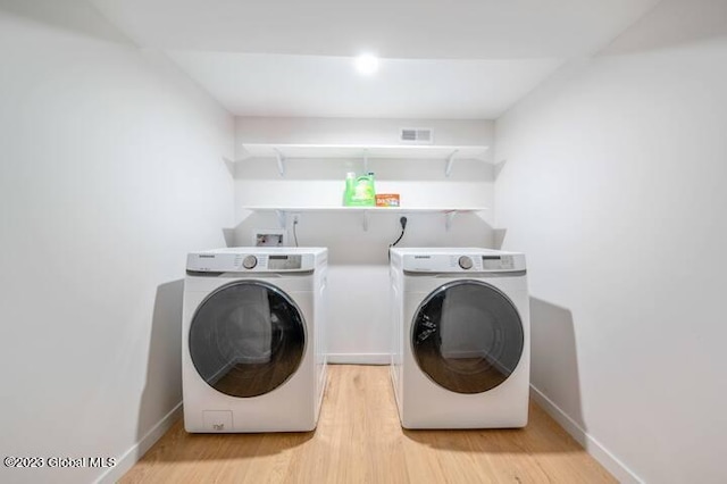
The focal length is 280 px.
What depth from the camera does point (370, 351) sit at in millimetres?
2232

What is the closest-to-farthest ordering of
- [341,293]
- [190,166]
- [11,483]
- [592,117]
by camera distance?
1. [11,483]
2. [592,117]
3. [190,166]
4. [341,293]

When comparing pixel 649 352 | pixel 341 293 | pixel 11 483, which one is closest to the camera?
pixel 11 483

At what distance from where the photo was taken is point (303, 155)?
2.17m

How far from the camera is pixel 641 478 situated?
3.52 feet

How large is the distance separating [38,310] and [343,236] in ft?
5.40

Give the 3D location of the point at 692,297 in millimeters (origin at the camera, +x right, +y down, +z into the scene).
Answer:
(1082, 181, 916)

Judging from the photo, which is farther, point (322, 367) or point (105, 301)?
point (322, 367)

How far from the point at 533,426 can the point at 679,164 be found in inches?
54.4

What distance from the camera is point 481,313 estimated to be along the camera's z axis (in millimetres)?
1409

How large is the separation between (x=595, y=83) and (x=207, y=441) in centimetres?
254

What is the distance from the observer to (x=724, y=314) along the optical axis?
2.77 feet

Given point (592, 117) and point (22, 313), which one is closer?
point (22, 313)

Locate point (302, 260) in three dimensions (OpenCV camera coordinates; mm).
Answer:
(-303, 93, 1387)

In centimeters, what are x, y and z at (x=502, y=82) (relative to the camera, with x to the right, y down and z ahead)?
(86, -98, 171)

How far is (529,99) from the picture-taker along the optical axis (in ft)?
5.93

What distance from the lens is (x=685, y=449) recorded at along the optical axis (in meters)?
0.93

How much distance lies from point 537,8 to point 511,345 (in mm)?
1419

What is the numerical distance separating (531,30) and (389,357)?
212cm

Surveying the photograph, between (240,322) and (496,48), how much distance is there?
1737 mm

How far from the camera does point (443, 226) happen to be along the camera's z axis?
2273 millimetres

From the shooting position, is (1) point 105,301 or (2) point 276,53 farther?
(2) point 276,53

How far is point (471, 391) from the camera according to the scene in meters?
1.41
